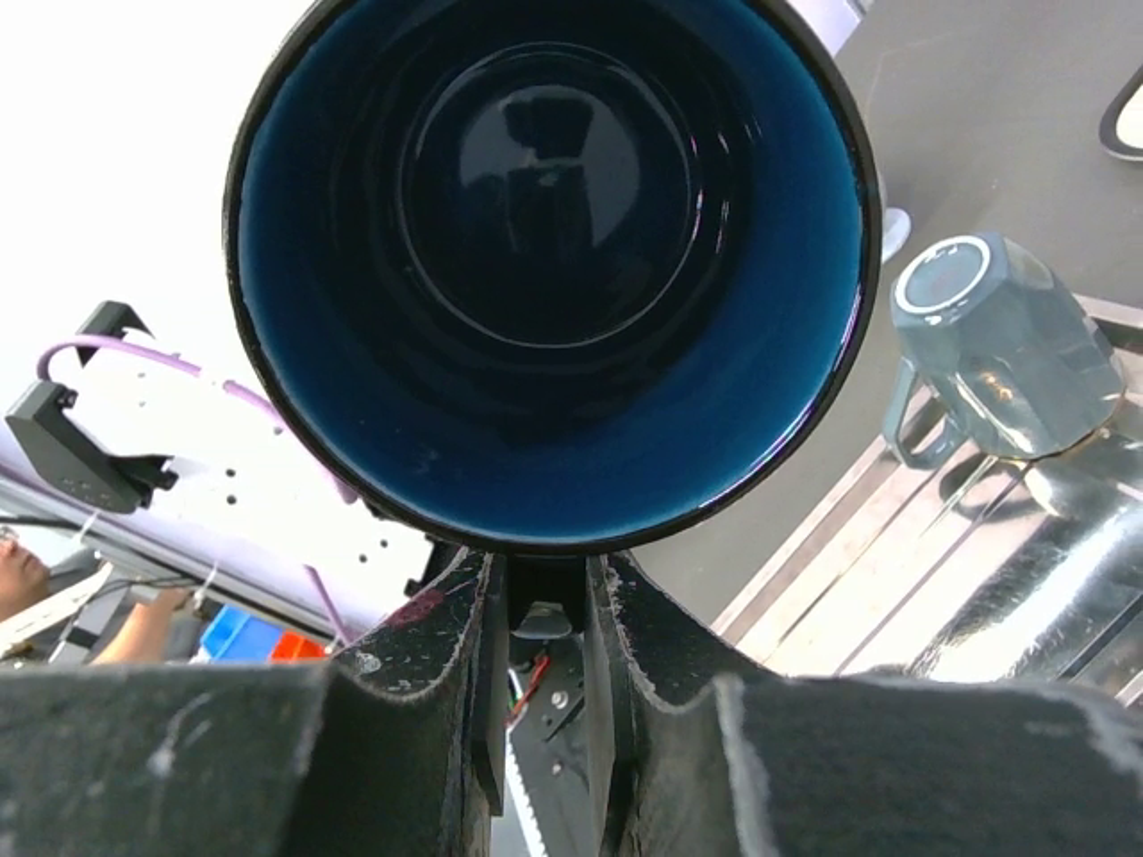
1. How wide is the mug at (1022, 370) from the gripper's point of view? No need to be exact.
Looks like 10 cm.
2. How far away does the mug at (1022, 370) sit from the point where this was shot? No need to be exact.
The camera is 34 cm from the mug at (1022, 370).
